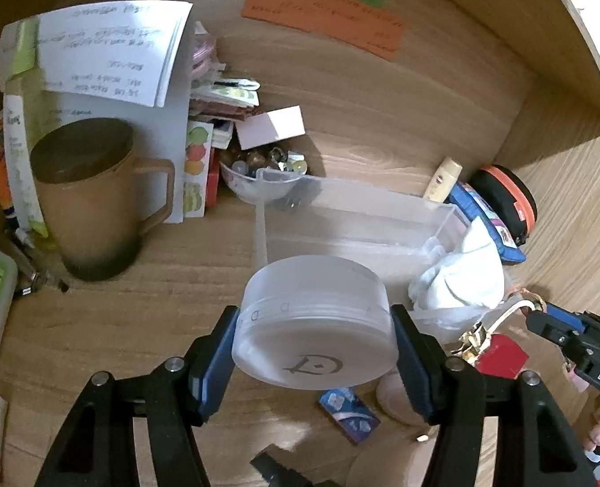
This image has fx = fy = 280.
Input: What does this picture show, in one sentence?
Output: It shows a robot-style gripper grasping a round pale container in a wooden compartment filled with assorted household items.
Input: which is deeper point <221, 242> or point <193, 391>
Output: point <221, 242>
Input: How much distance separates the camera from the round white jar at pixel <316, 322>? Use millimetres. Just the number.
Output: 86
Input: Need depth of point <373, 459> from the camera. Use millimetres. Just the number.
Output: 149
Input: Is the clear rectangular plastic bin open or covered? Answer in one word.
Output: Open
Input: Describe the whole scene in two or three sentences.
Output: A black two-fingered gripper holds a round, whitish translucent container above a cluttered wooden surface. Behind it are a clear plastic bin with a crumpled white item inside, a brown mug-like cup with a handle, and a small bowl of little objects. Papers with handwriting stand at the left, and an orange note is stuck on the wooden panel at the back.
